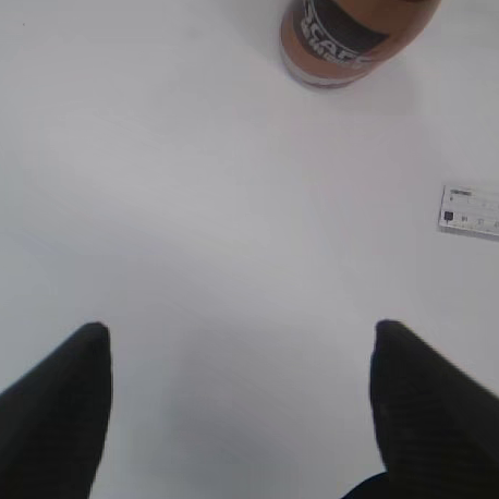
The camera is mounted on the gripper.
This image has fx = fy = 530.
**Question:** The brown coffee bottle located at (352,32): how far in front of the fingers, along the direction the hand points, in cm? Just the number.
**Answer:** 14.1

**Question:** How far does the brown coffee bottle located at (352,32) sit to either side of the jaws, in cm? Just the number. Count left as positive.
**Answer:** -4.8

